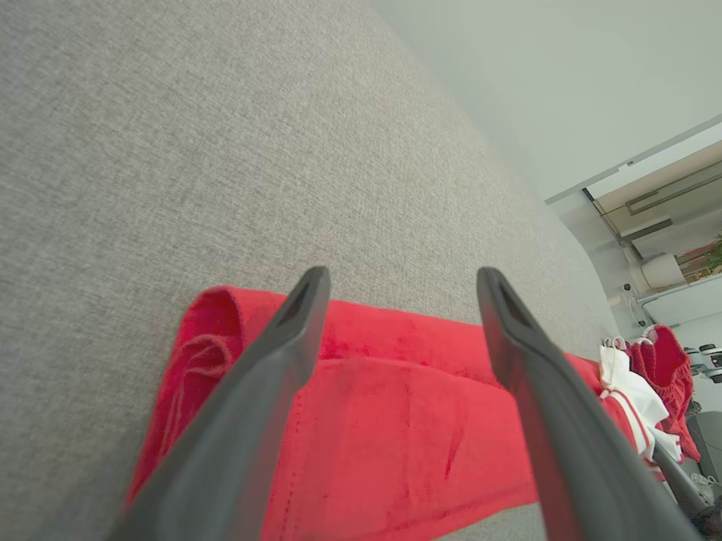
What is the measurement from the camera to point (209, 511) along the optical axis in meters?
0.056

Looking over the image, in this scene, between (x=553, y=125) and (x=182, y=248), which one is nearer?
(x=182, y=248)

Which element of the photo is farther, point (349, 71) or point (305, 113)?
point (349, 71)

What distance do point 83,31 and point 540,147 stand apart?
846mm

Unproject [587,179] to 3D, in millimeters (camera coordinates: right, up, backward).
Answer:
(548, 222, -838)

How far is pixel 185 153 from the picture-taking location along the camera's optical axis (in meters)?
0.138

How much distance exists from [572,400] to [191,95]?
0.163 m

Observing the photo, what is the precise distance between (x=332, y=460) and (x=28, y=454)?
0.088m

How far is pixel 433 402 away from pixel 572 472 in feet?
0.370

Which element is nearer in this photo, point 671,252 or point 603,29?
point 603,29

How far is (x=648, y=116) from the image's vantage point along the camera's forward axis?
67.9 centimetres

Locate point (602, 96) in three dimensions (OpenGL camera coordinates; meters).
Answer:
(0.475, 0.344, -0.668)

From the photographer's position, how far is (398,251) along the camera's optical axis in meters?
0.202

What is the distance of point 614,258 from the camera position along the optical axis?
3.178 metres

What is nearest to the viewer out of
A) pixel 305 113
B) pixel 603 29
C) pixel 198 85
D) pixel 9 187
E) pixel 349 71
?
pixel 9 187

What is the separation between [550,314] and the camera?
325 mm

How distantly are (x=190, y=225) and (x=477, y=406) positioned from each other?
154 millimetres

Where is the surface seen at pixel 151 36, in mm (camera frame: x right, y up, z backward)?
(-82, 91, -143)

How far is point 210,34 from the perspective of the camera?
6.43 inches

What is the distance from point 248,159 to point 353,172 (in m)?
0.060

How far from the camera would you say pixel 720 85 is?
0.601 metres

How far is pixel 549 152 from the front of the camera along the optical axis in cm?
79.2

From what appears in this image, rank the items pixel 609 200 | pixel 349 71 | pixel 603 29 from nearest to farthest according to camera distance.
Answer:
pixel 349 71 < pixel 603 29 < pixel 609 200
